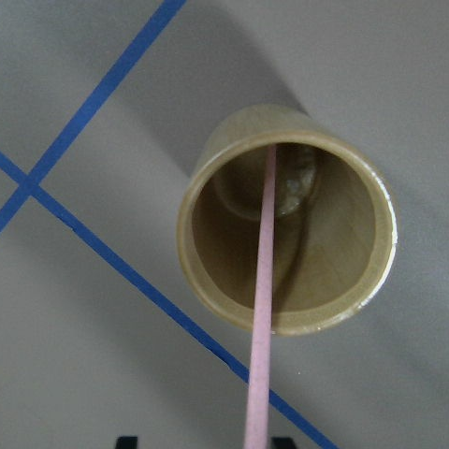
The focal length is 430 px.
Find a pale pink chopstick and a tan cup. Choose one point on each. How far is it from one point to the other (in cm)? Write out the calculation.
Pale pink chopstick: pixel (255, 434), depth ~ 14.2 cm
Tan cup: pixel (334, 248), depth ~ 20.0 cm
Gap in the image plane ~ 7.5 cm
Depth gap = 20.0 - 14.2 = 5.8 cm
Distance = sqrt(gap in the image plane**2 + depth gap**2) = sqrt(7.5**2 + 5.8**2) = 9.5 cm
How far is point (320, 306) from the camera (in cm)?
17.4
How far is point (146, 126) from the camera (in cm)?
28.0
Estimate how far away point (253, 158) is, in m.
0.271
